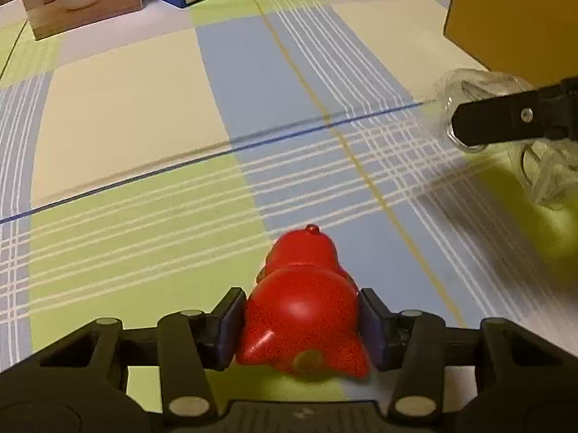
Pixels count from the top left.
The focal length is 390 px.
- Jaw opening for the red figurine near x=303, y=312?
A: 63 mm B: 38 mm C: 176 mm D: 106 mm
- B
